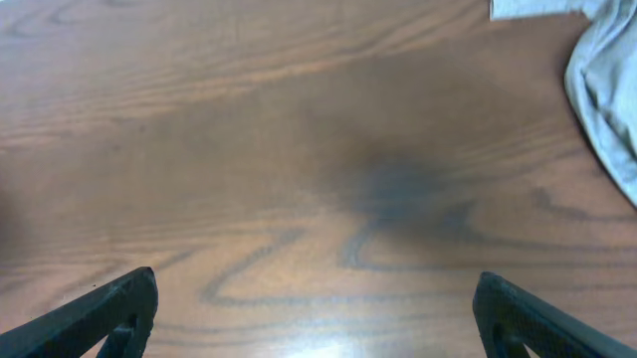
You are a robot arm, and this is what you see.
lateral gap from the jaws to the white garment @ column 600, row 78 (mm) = 244 right
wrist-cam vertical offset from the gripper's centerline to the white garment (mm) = 35 up
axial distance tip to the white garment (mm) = 217
